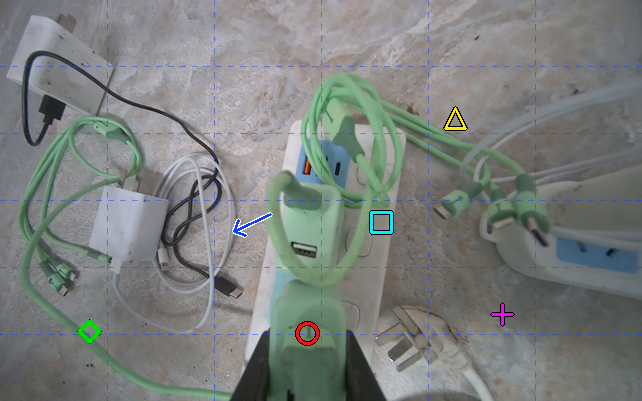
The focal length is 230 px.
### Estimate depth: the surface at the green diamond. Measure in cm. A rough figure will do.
21

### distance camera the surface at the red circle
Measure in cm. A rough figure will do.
7

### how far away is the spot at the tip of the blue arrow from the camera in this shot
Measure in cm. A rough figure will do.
19

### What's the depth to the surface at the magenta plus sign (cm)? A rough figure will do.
14

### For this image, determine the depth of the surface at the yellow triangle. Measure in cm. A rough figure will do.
17

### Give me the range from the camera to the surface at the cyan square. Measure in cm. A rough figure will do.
14

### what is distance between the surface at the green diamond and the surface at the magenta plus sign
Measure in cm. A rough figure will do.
34

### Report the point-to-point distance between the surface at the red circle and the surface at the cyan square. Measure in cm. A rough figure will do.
9

